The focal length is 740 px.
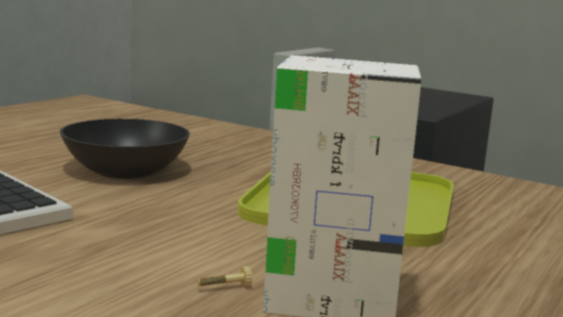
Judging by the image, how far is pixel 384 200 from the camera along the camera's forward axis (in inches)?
18.06

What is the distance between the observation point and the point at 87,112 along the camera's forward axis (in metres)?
1.076

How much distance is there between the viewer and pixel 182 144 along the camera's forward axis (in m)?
0.771

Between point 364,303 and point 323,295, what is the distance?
0.090ft

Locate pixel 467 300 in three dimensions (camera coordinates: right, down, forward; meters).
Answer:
(0.134, 0.102, 0.525)

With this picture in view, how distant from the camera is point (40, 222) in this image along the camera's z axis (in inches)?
24.34

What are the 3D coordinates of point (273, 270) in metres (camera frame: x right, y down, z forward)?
(-0.005, 0.073, 0.481)

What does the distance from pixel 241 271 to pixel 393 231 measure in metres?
0.125

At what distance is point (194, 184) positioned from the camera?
0.762 metres

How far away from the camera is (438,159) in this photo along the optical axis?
1.954 meters

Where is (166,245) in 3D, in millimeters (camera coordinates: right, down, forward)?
(-93, 70, 597)

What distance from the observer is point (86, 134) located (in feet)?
2.687

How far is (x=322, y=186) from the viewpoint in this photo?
0.462 metres

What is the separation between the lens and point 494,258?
0.609 metres
